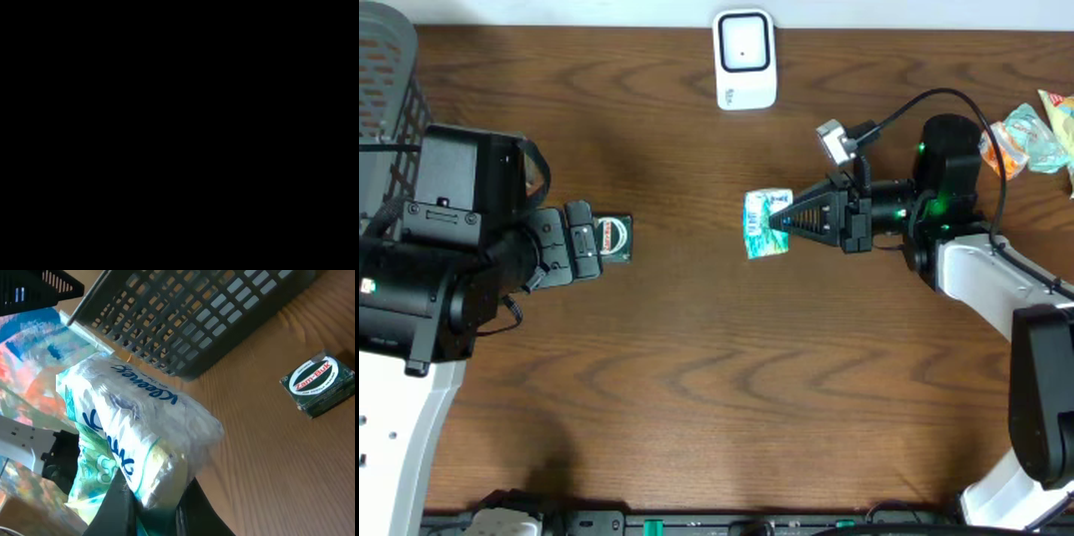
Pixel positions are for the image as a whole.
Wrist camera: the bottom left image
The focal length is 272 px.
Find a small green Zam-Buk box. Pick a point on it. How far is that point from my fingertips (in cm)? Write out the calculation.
Where the fingertips would meet: pixel (145, 483), depth: about 9.5 cm
Small green Zam-Buk box: pixel (321, 383), depth: about 29.2 cm
Ahead = object depth - fingertip depth = 29.2 - 9.5 = 19.7 cm
Right of the fingertips: about 19.1 cm
Down from the fingertips: about -3.5 cm
Straight-line distance = sqrt(ahead^2 + right^2 + down^2) = sqrt(19.7^2 + 19.1^2 + (-3.5)^2) = 27.7 cm
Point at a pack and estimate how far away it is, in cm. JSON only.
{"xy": [133, 427], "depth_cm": 6.7}
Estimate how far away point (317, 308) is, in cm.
41.0
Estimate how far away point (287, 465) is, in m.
0.294
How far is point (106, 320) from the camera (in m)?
0.500
